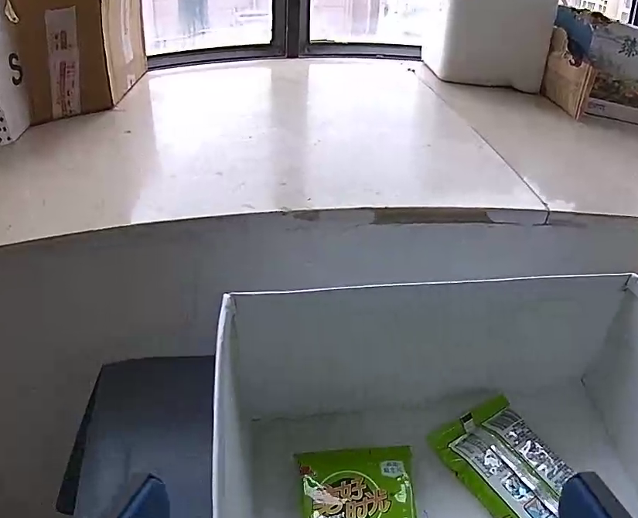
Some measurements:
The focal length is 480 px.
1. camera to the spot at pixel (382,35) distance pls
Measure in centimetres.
Roughly 80.8 cm.
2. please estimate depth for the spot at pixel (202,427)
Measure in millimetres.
Somewhere near 334 mm.
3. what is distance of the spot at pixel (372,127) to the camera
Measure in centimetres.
Roughly 47.3 cm from the viewpoint.
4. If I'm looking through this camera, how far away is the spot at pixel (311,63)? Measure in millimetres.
The spot at pixel (311,63) sits about 722 mm away.
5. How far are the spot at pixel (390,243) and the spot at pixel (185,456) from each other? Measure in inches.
I'd say 8.5 in.
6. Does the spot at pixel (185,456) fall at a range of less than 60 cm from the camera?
yes
